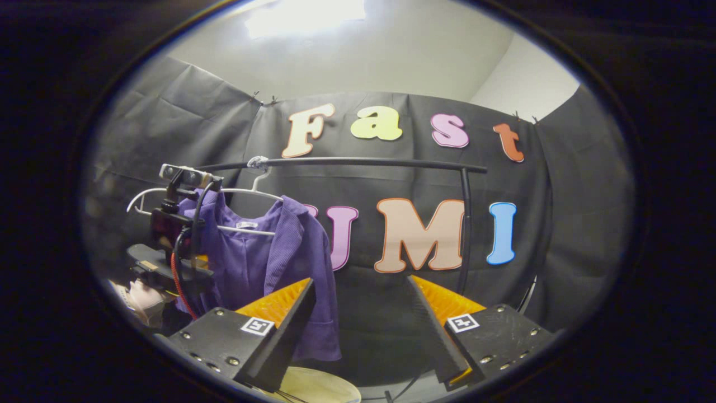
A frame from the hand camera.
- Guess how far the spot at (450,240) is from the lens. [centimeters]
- 60.9 cm
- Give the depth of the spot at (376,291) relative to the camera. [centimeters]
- 61.7 cm
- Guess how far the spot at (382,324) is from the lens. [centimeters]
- 58.0 cm
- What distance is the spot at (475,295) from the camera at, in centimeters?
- 55.8 cm
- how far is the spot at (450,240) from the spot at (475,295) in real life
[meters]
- 0.331 m
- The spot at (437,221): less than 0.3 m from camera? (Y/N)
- N
